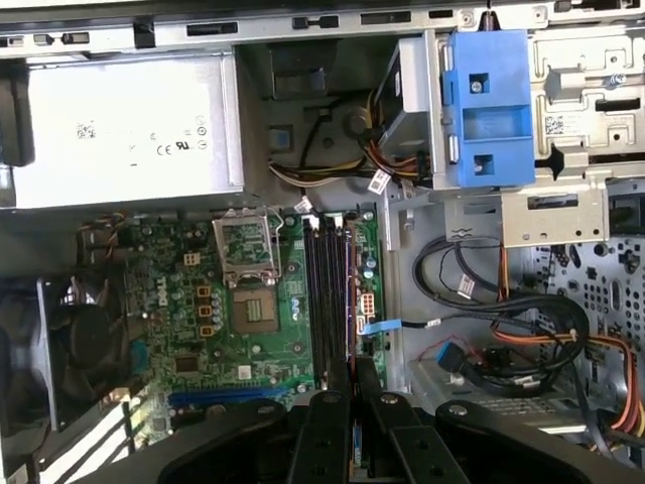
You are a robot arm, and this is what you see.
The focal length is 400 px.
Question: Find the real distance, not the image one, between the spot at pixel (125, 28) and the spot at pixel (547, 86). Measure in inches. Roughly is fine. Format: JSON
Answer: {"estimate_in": 9}

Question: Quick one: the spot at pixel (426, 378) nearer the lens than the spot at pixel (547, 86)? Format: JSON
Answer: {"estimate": false}

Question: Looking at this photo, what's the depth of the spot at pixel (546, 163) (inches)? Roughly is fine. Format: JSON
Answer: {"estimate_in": 9}

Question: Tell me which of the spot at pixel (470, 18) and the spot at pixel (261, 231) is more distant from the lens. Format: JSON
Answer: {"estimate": "spot at pixel (261, 231)"}

